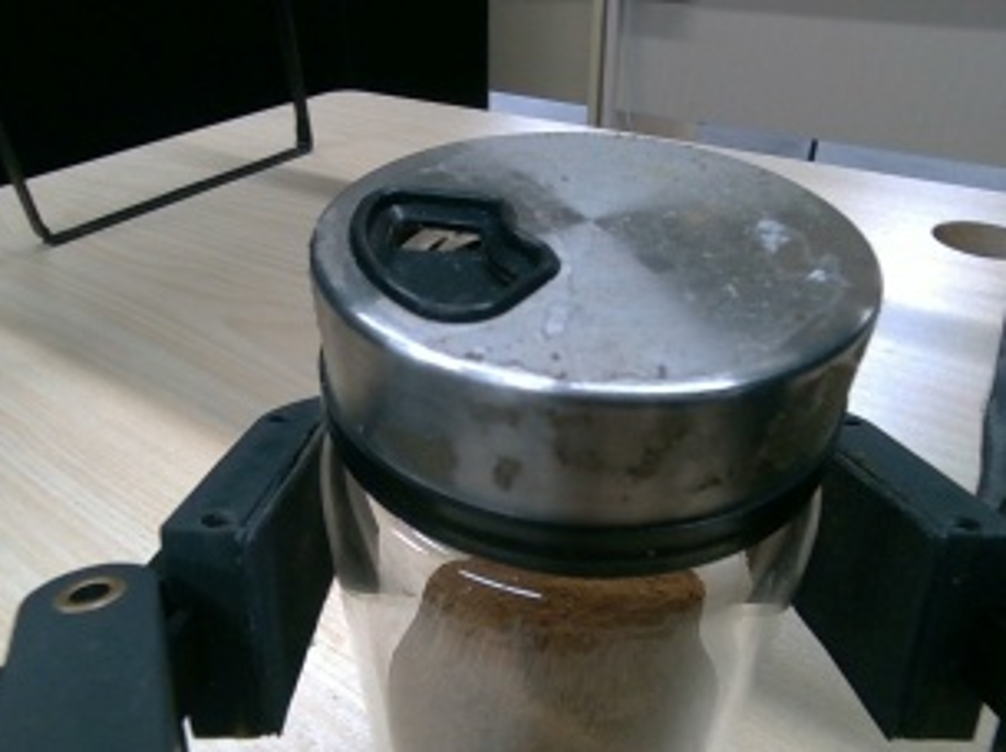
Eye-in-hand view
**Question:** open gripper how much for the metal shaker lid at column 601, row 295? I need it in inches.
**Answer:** Just about 1.6 in.

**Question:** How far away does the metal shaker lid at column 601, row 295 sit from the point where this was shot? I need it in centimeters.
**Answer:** Somewhere near 5.4 cm.

